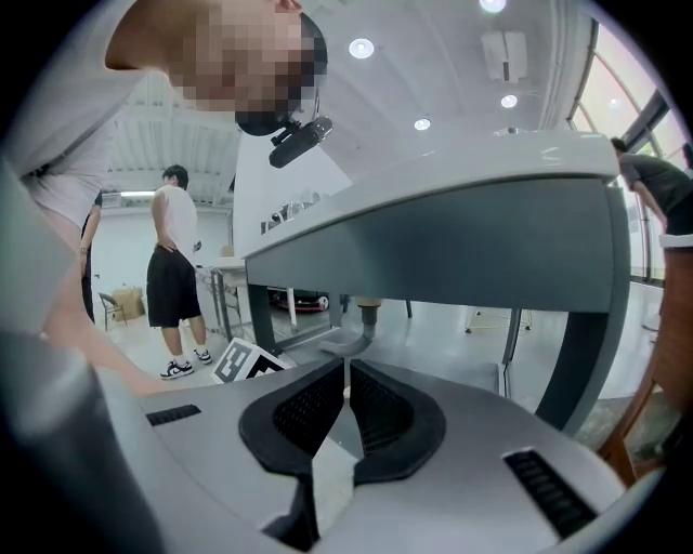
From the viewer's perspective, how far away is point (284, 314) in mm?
1373

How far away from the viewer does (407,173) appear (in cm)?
10.8

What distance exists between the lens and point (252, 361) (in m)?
0.158

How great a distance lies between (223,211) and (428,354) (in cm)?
493.5

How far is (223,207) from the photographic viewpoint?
331.4cm

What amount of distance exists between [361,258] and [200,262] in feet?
15.268

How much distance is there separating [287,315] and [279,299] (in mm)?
224

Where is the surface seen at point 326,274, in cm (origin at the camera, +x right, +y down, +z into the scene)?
(-2.6, -0.4, 18.7)

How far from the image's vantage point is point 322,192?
113.24 inches

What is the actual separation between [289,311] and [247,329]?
1.841 ft

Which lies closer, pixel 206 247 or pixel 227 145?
pixel 227 145

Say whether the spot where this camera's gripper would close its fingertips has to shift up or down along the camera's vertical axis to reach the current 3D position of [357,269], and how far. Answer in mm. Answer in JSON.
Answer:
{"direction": "up", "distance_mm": 60}

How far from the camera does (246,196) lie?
1.377 metres

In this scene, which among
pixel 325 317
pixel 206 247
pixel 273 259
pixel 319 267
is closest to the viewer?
pixel 319 267

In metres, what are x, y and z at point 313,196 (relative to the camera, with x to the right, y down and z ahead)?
(-0.619, -1.413, 2.632)

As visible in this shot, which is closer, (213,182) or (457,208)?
(457,208)

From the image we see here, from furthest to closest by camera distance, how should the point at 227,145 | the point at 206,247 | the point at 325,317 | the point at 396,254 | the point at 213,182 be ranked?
the point at 206,247 > the point at 213,182 > the point at 227,145 > the point at 325,317 > the point at 396,254

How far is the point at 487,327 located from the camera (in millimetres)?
768

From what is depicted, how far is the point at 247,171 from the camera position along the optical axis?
1.363 m

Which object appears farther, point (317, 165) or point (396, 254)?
point (317, 165)

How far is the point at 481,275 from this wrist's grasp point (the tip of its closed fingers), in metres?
0.106

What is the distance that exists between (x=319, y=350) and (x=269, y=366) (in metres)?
0.391

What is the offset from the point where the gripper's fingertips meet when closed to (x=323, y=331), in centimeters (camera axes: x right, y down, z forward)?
(-10.2, 17.4, 55.9)

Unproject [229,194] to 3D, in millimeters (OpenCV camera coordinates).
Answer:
(-2662, -1856, 2920)

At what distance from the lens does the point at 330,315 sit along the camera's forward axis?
70.2 cm

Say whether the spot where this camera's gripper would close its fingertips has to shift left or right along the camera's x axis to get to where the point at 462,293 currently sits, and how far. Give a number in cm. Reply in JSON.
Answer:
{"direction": "right", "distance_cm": 8.1}

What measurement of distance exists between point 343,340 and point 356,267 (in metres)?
0.520
